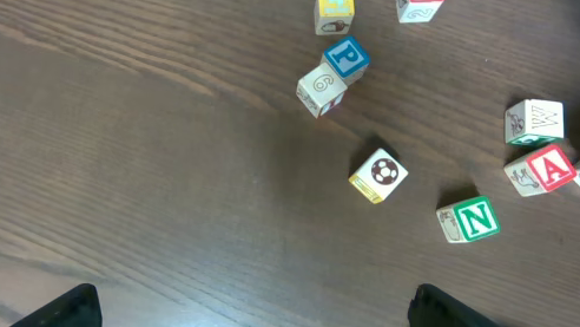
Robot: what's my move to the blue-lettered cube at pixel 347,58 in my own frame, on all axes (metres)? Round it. Right: 0.08 meters, then up: 0.02 meters, then forward: 0.26 meters.
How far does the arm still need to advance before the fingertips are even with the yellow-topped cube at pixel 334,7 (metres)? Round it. 0.29 meters.
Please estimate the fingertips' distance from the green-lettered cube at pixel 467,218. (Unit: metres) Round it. 0.26 meters.
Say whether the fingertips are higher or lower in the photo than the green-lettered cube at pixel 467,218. Lower.
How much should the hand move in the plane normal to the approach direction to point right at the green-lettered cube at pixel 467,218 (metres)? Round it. Right: 0.17 meters, then down: 0.09 meters.
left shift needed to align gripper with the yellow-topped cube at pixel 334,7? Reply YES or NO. NO.
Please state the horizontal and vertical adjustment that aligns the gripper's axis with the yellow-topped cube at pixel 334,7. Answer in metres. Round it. Right: 0.07 meters, then up: 0.05 meters.
